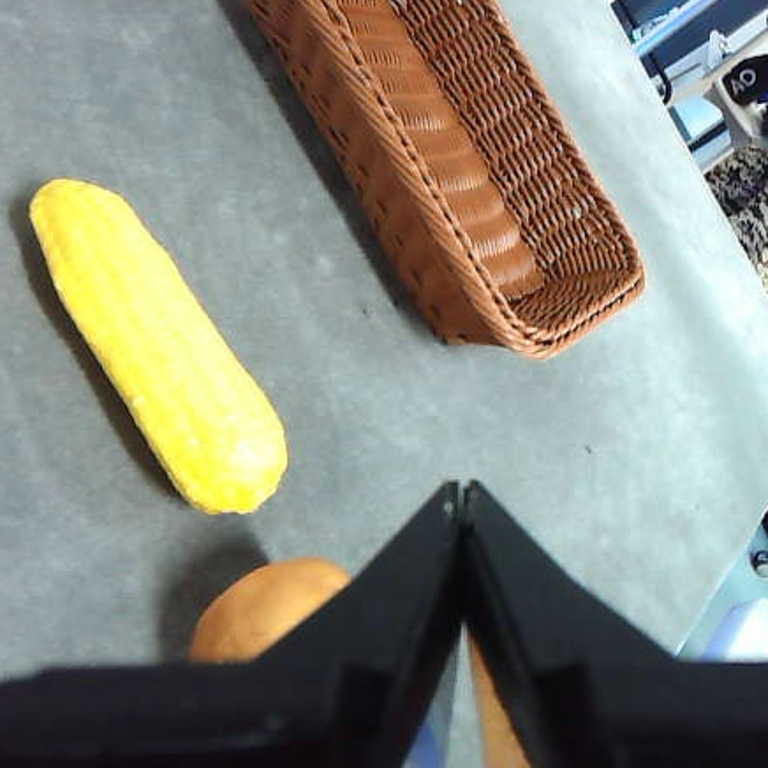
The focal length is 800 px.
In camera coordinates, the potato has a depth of 9.5 in.
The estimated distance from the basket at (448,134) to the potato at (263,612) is 14.3 in.
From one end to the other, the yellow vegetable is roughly 5.3 in.
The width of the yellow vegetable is 1.5 in.
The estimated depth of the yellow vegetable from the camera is 10.6 in.
